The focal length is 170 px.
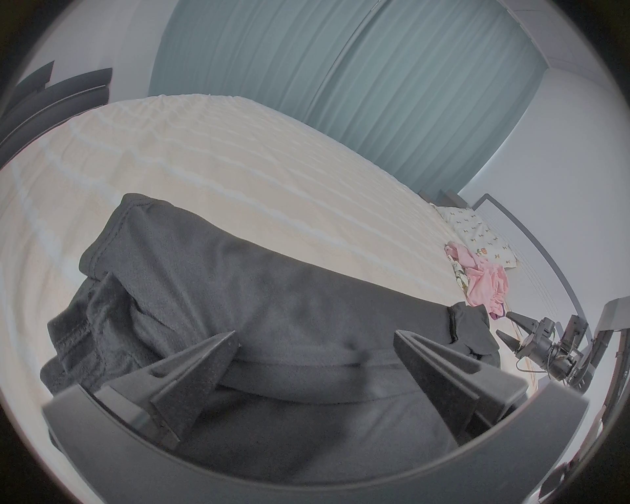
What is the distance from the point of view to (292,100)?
40.35 inches

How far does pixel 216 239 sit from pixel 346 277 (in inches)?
5.00

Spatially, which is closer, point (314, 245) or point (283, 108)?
point (314, 245)

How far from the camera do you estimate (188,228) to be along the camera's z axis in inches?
4.18

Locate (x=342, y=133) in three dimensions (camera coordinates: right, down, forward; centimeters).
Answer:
(22.2, -95.4, 119.1)

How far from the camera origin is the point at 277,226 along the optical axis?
18.3 centimetres

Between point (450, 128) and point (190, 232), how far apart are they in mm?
1856

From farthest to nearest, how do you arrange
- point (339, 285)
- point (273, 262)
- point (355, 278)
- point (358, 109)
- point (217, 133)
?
1. point (358, 109)
2. point (217, 133)
3. point (355, 278)
4. point (339, 285)
5. point (273, 262)

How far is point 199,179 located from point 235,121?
0.365 m

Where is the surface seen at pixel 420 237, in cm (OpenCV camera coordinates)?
(30.8, -4.5, 44.4)

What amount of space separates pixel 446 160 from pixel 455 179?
26.6 cm

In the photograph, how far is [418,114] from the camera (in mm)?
991

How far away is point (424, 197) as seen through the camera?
145.4cm

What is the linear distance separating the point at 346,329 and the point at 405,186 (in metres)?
1.250

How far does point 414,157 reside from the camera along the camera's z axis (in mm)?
1251

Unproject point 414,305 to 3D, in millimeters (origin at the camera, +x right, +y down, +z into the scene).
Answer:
(132, 70, 199)

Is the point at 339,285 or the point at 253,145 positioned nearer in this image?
the point at 339,285

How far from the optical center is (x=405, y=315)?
181 millimetres

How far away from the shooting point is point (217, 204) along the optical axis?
159mm

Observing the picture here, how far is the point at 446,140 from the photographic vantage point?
108.5 cm

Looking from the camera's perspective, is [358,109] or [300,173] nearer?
[300,173]

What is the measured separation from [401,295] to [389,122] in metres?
1.484

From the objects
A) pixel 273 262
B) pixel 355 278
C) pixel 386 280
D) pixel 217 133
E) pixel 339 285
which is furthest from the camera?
pixel 217 133
